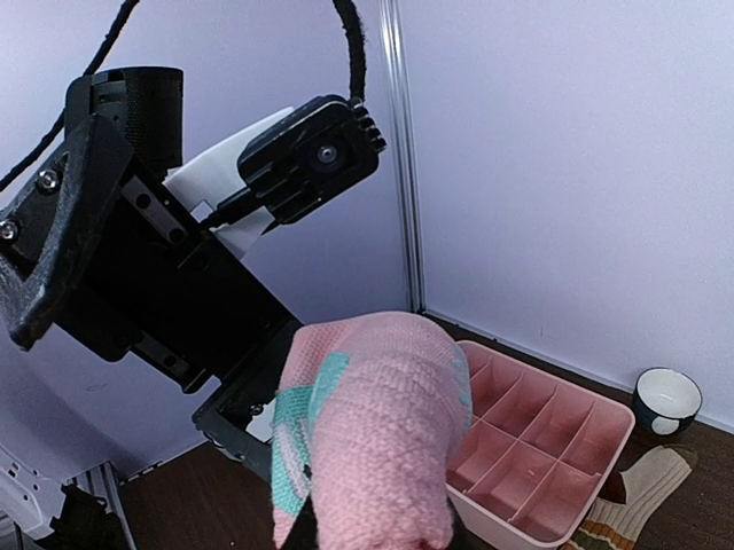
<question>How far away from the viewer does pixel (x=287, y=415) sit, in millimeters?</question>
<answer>Approx. 103 millimeters</answer>
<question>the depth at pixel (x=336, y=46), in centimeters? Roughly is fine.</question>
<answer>Approx. 61 centimeters</answer>
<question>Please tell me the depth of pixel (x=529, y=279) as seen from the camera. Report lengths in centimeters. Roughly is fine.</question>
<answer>Approx. 67 centimeters</answer>
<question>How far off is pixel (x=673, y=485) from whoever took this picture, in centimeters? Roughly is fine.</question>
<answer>Approx. 35 centimeters</answer>
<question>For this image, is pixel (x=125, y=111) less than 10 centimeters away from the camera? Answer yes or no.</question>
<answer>No</answer>
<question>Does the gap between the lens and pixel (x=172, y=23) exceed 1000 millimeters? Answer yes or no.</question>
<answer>No</answer>
